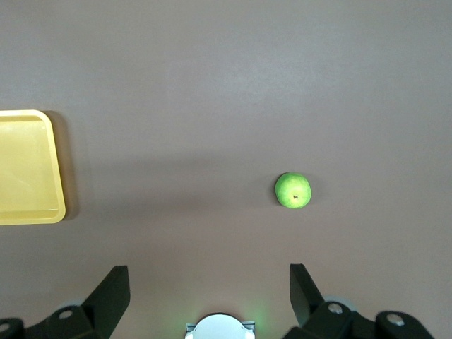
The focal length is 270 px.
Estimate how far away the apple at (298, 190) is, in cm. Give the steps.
Physical size: about 7.7 cm
Endpoints: (275, 190), (311, 190)
Apparent size = 311 - 275 = 36 px
Depth = focal length * physical size / apparent size = 270 * 7.7 / 36 = 57.8 cm
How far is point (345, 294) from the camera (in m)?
0.718
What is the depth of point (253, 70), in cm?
59.8
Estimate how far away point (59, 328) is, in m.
0.096
